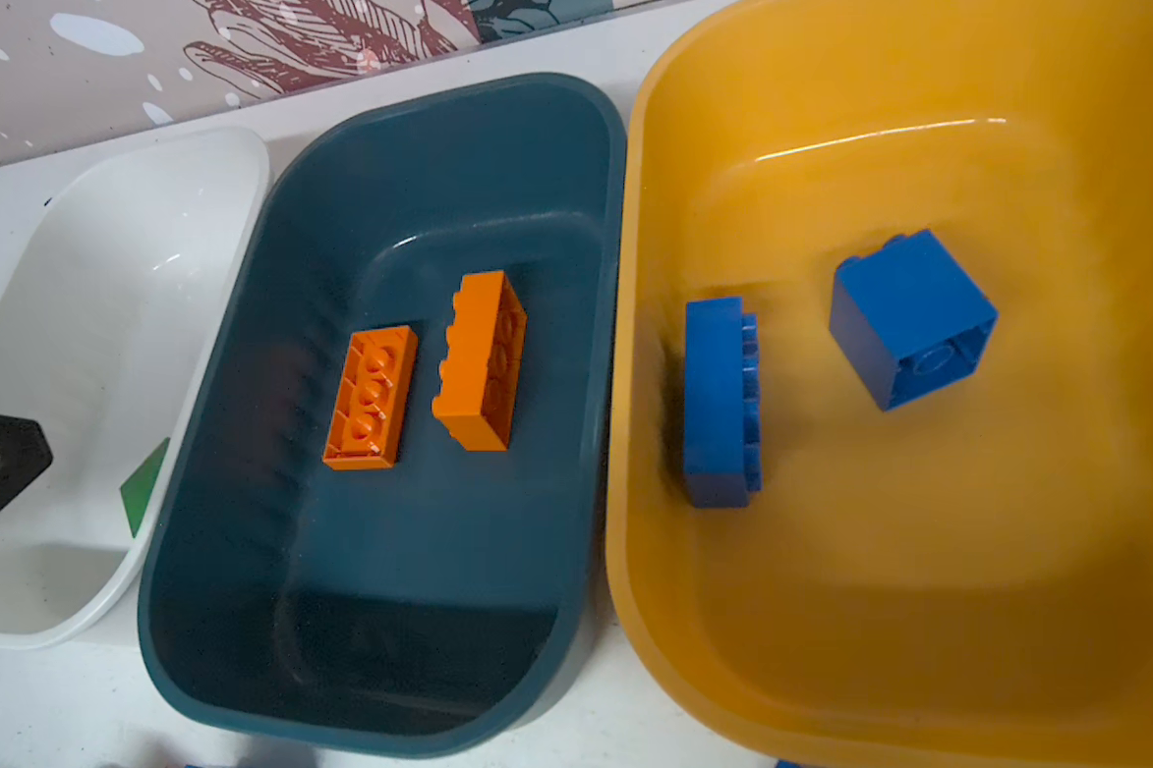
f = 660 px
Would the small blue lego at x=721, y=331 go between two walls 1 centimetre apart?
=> No.
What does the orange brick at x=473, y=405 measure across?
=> 3.1 centimetres.
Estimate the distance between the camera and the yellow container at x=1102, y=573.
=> 19.4 centimetres.
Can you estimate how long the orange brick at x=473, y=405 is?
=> 7.0 centimetres.
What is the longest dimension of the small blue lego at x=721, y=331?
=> 6.9 centimetres.
